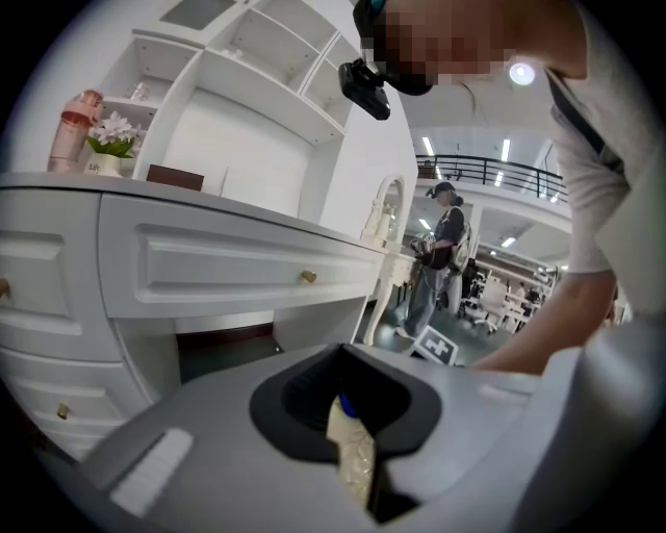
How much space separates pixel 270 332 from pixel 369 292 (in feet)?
2.58

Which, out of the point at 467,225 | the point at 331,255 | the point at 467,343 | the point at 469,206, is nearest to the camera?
the point at 331,255

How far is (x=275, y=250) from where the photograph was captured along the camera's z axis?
22.8cm

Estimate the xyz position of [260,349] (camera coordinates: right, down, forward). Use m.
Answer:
(-0.437, 0.484, 0.803)

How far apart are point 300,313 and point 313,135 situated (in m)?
0.94

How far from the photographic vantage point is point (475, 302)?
8.580 ft

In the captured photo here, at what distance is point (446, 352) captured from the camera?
0.18 m

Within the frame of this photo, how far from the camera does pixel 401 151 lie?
1.44m

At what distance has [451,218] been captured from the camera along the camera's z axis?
1.13 meters

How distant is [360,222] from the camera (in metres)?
1.30

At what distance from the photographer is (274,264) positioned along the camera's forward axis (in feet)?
0.77

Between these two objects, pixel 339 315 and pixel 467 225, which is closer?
pixel 339 315

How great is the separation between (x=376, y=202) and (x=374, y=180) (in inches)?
8.01

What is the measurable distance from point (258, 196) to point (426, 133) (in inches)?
238.29

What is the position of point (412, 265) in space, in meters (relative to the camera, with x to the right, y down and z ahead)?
(0.712, -0.010, 1.344)

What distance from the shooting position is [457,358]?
1.15m

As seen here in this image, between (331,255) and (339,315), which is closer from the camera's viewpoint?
(331,255)
